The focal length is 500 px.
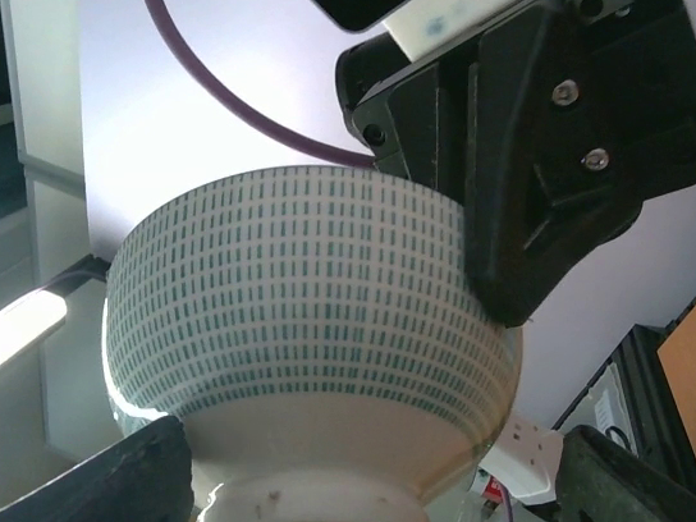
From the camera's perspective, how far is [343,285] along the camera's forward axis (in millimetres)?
90

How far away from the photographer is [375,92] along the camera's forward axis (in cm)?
16.1

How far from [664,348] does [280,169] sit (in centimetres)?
69.3

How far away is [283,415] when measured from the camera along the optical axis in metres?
0.091

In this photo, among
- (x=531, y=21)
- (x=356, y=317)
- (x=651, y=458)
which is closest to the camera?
(x=356, y=317)

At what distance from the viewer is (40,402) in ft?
4.836

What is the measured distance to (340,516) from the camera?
85mm

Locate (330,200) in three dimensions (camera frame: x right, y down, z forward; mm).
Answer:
(-3, -11, 94)

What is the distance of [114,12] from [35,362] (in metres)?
1.052

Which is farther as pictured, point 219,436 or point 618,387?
point 618,387

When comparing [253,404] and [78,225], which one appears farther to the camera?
[78,225]

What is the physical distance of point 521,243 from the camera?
104 millimetres

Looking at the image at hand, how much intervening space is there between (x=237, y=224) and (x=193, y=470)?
0.050 m

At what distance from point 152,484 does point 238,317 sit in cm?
3.0

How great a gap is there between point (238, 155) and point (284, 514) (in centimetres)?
72.3

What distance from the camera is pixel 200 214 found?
0.099 meters

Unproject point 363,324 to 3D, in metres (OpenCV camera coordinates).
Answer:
(0.003, 0.011, 0.090)

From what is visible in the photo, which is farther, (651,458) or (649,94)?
(651,458)

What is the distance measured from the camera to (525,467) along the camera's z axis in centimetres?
45.4

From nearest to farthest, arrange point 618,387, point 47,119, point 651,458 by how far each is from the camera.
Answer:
point 651,458
point 618,387
point 47,119

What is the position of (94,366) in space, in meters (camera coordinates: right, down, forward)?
(-0.648, 0.270, 1.294)

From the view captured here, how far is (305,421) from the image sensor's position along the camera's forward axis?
3.58 inches

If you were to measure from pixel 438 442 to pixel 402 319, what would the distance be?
2.8 cm
